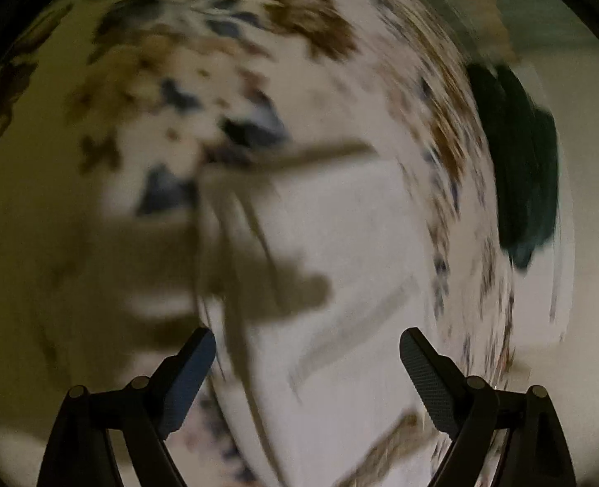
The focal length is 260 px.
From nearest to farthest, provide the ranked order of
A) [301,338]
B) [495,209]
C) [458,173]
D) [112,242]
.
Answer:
[112,242], [301,338], [458,173], [495,209]

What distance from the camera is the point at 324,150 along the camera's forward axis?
184 millimetres

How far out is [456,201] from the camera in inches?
14.11

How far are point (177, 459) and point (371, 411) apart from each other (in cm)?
19.7

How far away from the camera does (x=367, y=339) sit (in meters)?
0.215

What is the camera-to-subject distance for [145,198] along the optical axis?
4.39 inches

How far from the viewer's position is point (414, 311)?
0.259 m

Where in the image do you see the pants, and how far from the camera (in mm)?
(337, 266), 191 mm

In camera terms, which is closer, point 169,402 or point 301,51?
point 169,402

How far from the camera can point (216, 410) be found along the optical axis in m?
0.138

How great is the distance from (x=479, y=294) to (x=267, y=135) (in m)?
0.561

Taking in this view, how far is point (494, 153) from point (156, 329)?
110.8 cm

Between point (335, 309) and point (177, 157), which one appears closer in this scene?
point (177, 157)

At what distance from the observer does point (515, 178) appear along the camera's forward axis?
2.272 feet

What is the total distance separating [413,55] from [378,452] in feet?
1.985

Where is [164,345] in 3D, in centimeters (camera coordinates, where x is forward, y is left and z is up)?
(11.6, 7.4, -5.4)

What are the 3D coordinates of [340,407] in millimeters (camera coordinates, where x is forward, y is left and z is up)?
(195, -37, -149)

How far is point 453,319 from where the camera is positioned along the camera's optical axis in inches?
13.61
